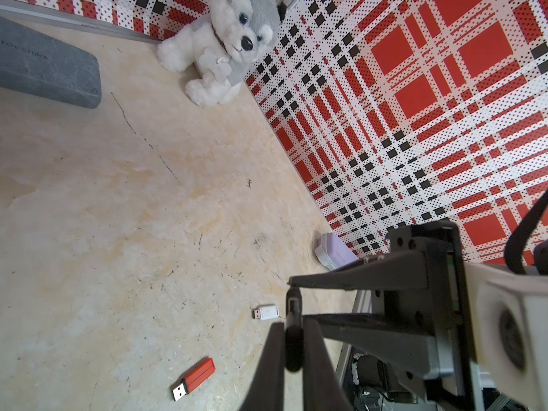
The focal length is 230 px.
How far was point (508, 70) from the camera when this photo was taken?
0.432 metres

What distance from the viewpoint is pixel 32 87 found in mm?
283

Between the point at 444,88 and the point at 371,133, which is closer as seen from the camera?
the point at 444,88

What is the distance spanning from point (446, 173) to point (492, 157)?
9.3cm

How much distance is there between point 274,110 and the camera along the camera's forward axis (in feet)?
2.355

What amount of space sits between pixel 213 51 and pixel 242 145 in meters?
0.176

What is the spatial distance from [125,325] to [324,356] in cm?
27.9

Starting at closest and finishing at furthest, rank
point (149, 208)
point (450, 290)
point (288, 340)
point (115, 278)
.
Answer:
point (288, 340)
point (450, 290)
point (115, 278)
point (149, 208)

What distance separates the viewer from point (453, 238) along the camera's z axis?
13.5cm

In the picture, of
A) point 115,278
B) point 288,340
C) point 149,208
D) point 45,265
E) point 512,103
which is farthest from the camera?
point 512,103

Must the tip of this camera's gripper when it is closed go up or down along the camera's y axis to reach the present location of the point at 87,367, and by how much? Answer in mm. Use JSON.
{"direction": "down", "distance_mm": 97}

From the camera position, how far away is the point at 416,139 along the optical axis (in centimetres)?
55.4

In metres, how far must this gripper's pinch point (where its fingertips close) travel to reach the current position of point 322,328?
0.052

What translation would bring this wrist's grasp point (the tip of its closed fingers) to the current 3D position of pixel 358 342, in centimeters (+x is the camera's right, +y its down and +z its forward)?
(4.1, 2.4, 3.5)

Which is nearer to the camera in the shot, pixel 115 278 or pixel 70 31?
pixel 115 278

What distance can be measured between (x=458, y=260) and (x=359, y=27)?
0.598 meters

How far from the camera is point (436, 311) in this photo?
0.407 feet

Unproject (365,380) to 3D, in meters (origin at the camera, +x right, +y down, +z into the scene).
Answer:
(0.185, 0.327, 0.449)

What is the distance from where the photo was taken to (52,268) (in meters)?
0.250

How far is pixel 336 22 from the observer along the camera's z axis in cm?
55.5

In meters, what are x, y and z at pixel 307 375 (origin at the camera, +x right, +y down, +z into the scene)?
(0.010, 0.047, 0.067)

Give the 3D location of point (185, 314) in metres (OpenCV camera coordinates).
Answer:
(-0.115, 0.135, 0.318)

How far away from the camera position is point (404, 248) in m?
0.160

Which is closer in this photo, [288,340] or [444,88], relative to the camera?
[288,340]

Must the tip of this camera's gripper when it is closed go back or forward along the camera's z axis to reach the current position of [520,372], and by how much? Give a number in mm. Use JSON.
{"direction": "back", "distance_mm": 29}

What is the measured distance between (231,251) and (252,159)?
22.2 centimetres

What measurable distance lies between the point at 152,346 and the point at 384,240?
63.5cm
